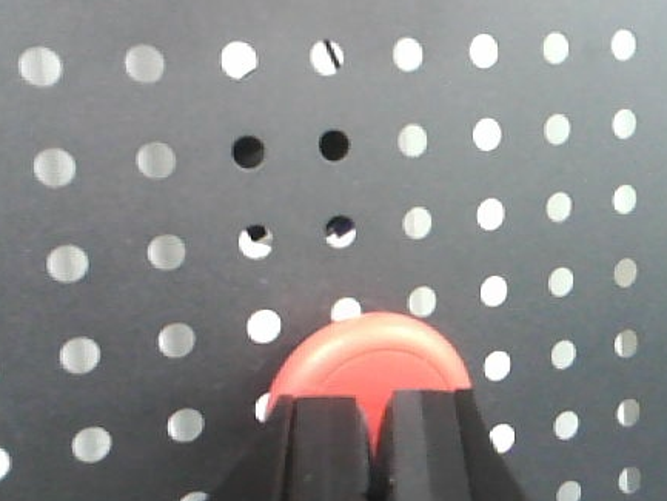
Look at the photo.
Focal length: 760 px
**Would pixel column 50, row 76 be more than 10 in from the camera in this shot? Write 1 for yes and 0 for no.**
0

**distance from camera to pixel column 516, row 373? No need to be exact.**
~6 in

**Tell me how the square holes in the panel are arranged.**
The holes are round, arranged in rows.

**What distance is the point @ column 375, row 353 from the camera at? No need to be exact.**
~5 in

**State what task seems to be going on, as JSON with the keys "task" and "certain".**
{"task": "gripping or reaching for a red object by a perforated panel", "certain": false}

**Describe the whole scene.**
A dark grey panel with rows of round holes fills the view, with light showing through most of them and a few looking dark. At the bottom, two black gripper fingers are in front of a rounded red object.

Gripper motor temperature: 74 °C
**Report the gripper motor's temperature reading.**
The gripper motor's temperature is 74 °C.

